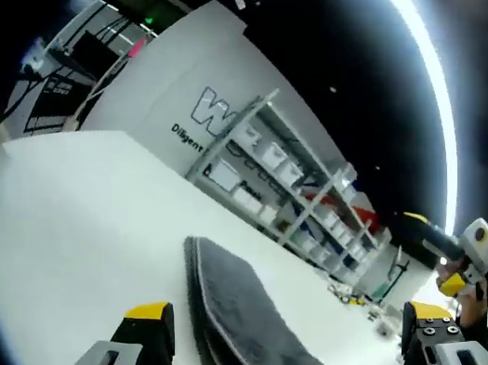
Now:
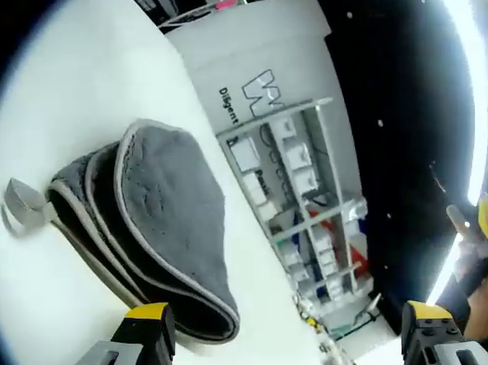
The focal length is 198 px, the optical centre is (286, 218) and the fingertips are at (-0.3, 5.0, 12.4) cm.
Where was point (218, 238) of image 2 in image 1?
[276, 314]
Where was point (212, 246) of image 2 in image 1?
[281, 327]
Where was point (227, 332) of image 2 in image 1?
out of view
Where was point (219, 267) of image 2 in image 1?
[294, 340]
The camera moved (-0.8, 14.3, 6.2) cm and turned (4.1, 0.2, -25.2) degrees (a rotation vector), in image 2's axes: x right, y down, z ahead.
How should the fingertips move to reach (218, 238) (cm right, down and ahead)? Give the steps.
In image 1: (276, 314)
Lens distortion: too large to triangulate
Depth by eye ≈ 25.3 cm
Right of the camera ≈ -9.0 cm
Down from the camera ≈ 2.6 cm
Offset = (right, down, depth) − fingertips = (-9.0, 2.6, 25.3) − (-0.3, 5.0, 12.4) = (-8.7, -2.4, 12.9) cm
Between the fingers? no
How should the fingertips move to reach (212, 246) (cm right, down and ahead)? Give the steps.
In image 1: (281, 327)
Lens distortion: too large to triangulate
Depth by eye ≈ 20.7 cm
Right of the camera ≈ -8.2 cm
Down from the camera ≈ 3.1 cm
Offset = (right, down, depth) − fingertips = (-8.2, 3.1, 20.7) − (-0.3, 5.0, 12.4) = (-7.9, -1.9, 8.3) cm
Between the fingers? no
